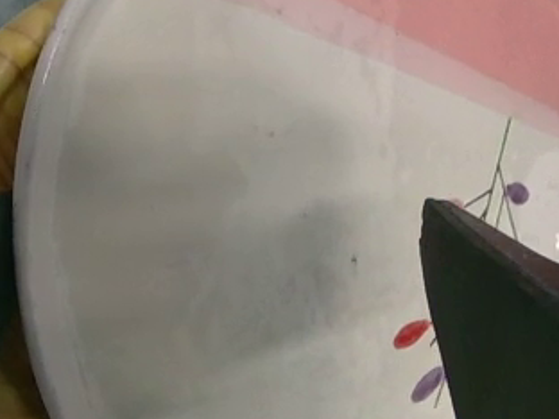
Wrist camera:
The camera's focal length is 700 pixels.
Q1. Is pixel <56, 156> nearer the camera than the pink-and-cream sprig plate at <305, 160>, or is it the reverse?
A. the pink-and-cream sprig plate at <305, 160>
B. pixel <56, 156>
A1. B.

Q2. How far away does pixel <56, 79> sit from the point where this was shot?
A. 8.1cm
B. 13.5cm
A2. B.

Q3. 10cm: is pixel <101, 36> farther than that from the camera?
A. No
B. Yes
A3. B.

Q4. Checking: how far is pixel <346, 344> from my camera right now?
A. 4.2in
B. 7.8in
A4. B.

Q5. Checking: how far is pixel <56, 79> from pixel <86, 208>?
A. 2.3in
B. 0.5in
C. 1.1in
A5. C.

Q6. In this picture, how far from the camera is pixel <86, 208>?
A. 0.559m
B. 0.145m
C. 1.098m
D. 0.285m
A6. B.

